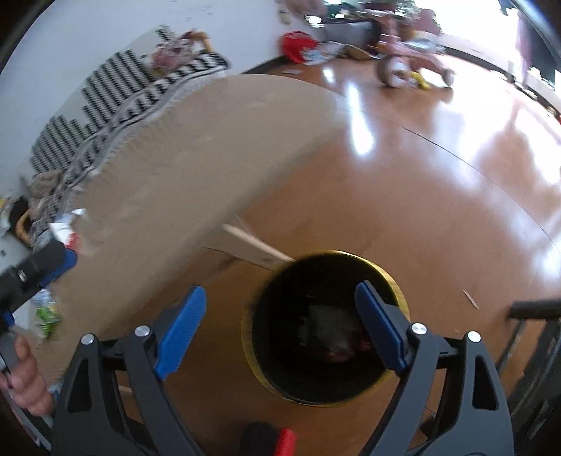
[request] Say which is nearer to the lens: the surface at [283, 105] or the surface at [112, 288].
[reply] The surface at [112, 288]
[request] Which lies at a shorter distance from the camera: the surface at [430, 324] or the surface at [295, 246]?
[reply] The surface at [430, 324]
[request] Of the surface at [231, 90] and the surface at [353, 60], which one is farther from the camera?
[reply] The surface at [353, 60]
